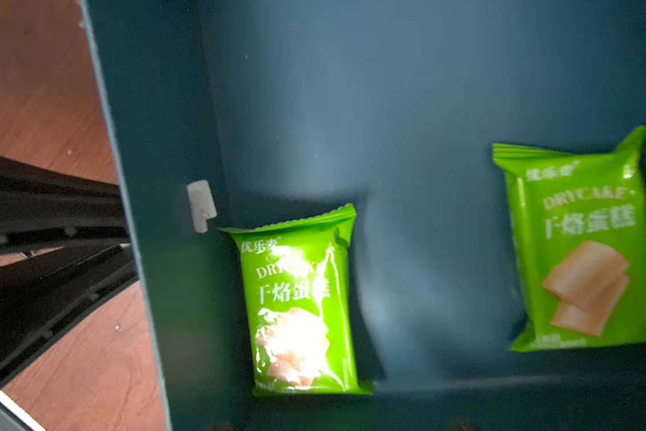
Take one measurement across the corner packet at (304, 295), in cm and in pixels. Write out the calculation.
Real size ~ 8.0 cm
Edges: (290, 220), (323, 393)
Size in the image = sqrt((323 - 290)**2 + (393 - 220)**2) = 176 px
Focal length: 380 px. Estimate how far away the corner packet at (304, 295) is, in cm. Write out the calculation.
Depth = focal length * real size / size in the image = 380 * 8.0 / 176 = 17.3 cm
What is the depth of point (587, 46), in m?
0.165
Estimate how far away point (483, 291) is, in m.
0.189
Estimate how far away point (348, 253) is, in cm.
19.1
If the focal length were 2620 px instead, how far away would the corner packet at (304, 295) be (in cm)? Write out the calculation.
Depth = focal length * real size / size in the image = 2620 * 8.0 / 176 = 119.1 cm
